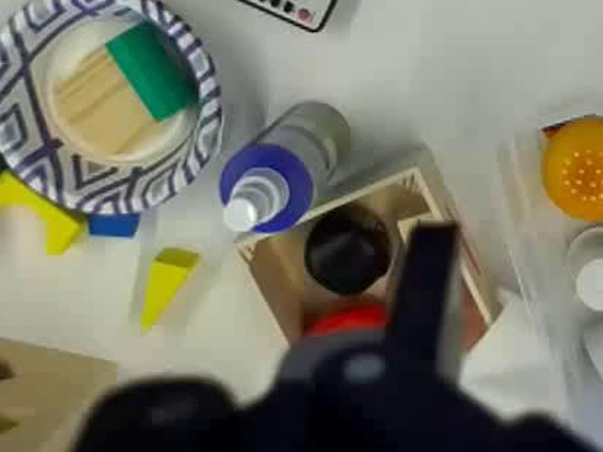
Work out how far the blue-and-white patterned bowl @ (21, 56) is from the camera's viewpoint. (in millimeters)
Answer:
That's 740 mm.
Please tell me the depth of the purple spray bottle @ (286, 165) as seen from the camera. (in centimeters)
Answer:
The camera is 61.6 cm from the purple spray bottle @ (286, 165).
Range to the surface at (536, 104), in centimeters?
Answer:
70.9 cm from the camera.
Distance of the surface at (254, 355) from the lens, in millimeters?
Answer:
I'd estimate 803 mm.
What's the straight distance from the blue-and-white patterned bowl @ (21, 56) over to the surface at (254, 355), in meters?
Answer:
My estimate is 0.257 m.
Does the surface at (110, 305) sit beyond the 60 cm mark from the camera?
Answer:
Yes.
